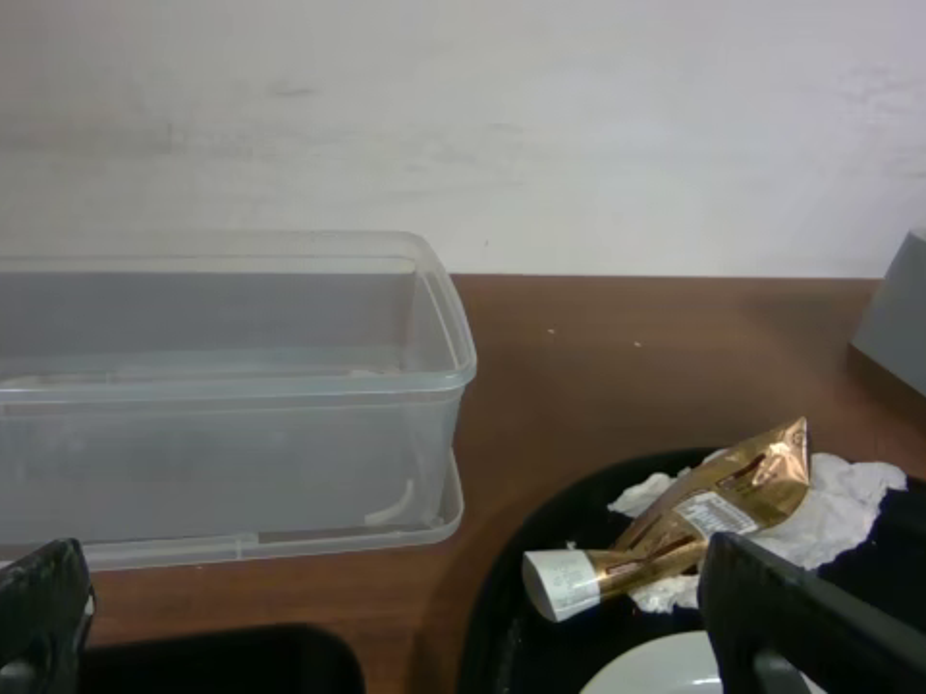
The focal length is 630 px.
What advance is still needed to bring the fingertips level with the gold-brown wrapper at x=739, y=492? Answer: Approximately 17.0 cm.
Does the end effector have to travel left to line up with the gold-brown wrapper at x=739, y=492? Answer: No.
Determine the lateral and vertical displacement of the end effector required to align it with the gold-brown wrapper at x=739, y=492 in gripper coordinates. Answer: Right by 16.5 cm / down by 12.3 cm.
